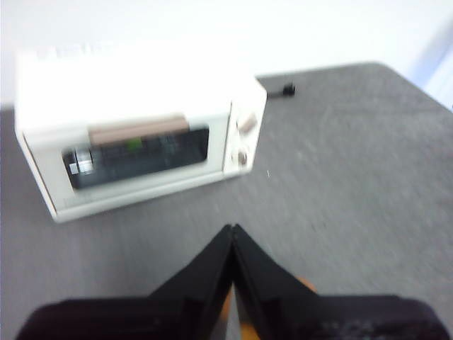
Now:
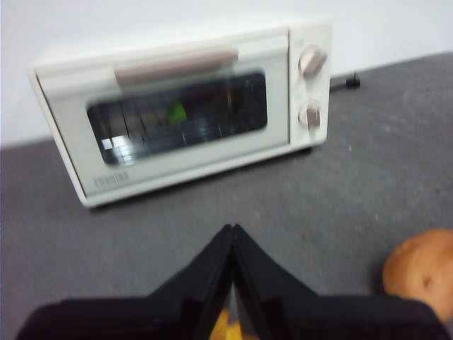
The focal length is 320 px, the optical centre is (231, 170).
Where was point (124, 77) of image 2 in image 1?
[98, 143]
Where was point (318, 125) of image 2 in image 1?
[245, 164]
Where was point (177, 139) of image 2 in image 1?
[134, 170]
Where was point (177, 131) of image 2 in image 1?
[134, 165]
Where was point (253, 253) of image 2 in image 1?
on the gripper
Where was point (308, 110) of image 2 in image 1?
[239, 153]
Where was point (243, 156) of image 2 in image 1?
[185, 179]
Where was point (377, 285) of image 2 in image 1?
hidden
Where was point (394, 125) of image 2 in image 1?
[306, 151]
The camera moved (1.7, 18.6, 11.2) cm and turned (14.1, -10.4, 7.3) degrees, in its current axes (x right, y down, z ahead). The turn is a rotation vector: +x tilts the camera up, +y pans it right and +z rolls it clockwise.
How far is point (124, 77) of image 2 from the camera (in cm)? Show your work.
Same point in image 1: (98, 143)
Lens distortion: small
Without the rotation = (98, 143) rotated by (-14.1, 10.4, -7.3) degrees = (163, 235)
Parallax in y = 235 - 77 = 158 px
Pixels from centre = 235 - 170 = 65 px
Depth = (focal length * move down - pixels from centre * move ahead) / parallax = (320 * 18.6 - 65 * 11.2) / 158 = (5952 - 728) / 158 = 5224 / 158 = 33.1 cm
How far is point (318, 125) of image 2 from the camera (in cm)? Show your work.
Same point in image 1: (245, 164)
Lens distortion: small
Without the rotation = (245, 164) rotated by (-14.1, 10.4, -7.3) degrees = (310, 239)
Parallax in y = 239 - 125 = 114 px
Pixels from centre = 239 - 170 = 69 px
Depth = (focal length * move down - pixels from centre * move ahead) / parallax = (320 * 18.6 - 69 * 11.2) / 114 = (5952 - 772.8) / 114 = 5179.2 / 114 = 45.4 cm
